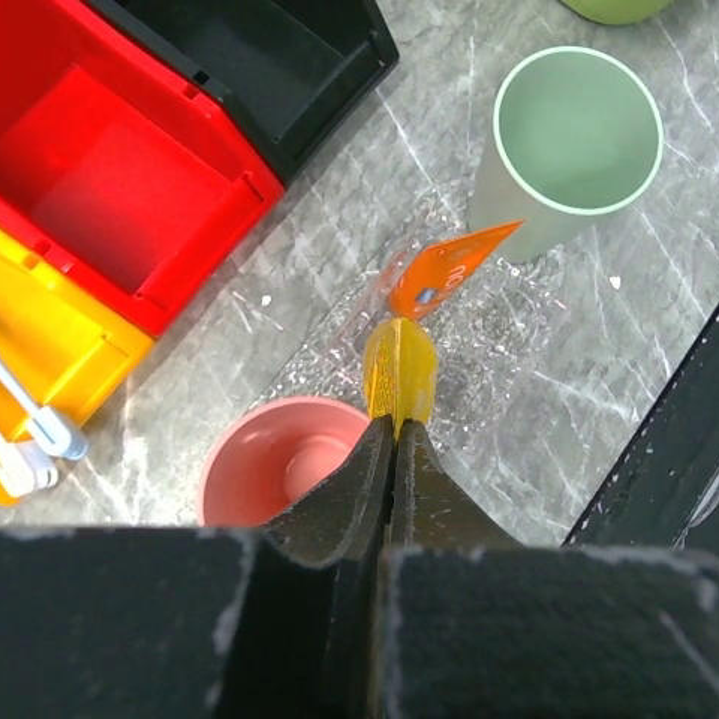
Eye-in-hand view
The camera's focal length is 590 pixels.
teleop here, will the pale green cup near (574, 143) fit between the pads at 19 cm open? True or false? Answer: true
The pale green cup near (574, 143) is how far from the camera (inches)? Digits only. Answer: 13.8
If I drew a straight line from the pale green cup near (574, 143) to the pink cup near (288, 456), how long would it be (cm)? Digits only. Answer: 25.6
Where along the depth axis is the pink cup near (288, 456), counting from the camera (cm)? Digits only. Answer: 35.7
